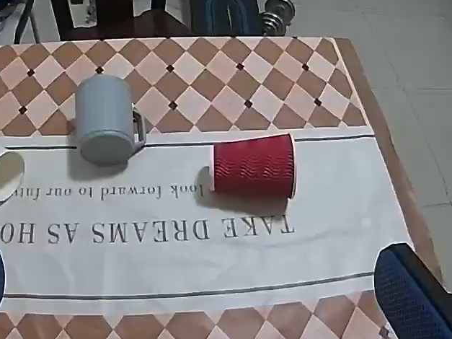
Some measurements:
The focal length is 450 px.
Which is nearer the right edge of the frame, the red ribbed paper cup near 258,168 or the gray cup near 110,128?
the red ribbed paper cup
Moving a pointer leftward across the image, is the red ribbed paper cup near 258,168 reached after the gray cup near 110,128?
no
